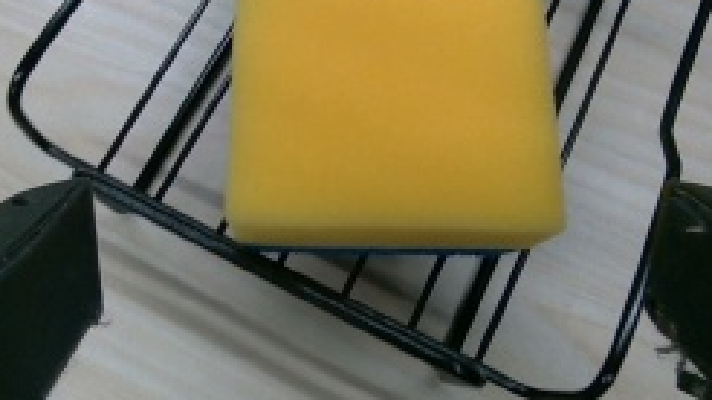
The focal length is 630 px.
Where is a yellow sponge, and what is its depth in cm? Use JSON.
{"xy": [395, 140], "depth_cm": 13.1}
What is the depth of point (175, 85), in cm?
20.8
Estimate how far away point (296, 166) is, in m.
0.129
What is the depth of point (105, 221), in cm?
19.4
